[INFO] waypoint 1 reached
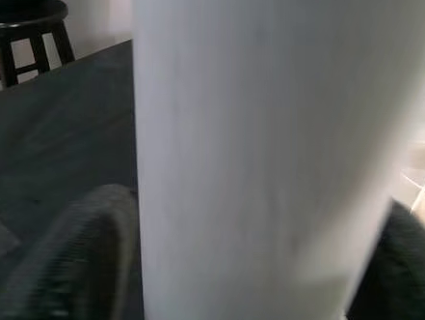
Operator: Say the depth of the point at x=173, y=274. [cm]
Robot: 6.6
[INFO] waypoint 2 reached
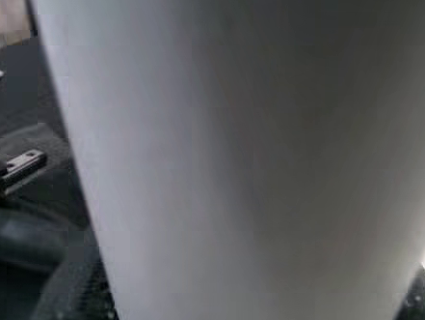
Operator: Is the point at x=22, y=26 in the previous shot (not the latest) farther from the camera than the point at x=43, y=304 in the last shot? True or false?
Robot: True.
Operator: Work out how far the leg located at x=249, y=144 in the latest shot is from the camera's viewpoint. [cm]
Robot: 5.0
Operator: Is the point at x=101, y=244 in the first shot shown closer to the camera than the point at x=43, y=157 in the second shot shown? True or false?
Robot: True.
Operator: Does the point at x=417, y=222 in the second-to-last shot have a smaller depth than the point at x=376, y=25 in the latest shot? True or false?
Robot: False.
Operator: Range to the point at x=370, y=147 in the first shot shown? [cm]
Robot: 6.2
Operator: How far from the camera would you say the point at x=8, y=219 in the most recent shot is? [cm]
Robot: 20.9
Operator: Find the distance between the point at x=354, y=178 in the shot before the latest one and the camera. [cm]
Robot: 6.1
